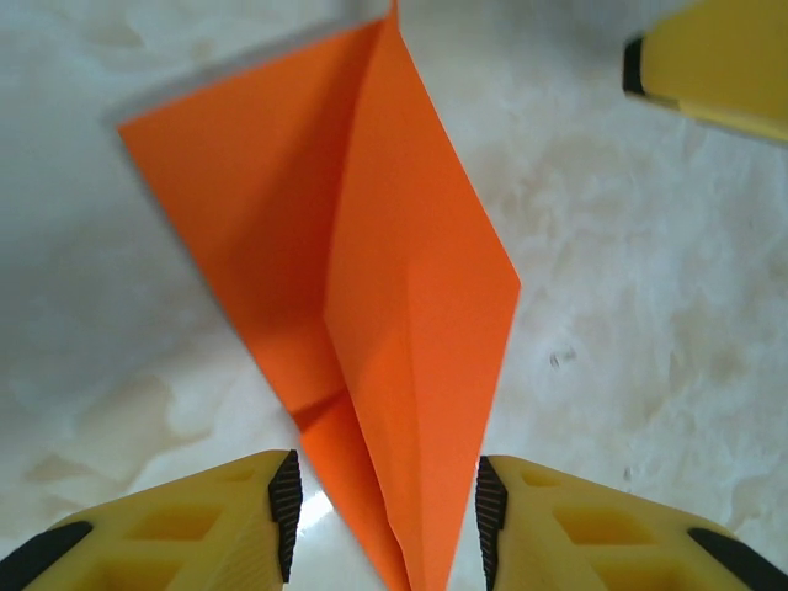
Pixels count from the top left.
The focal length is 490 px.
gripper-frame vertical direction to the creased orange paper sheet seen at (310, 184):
up
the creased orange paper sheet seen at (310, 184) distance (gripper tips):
9.6 centimeters
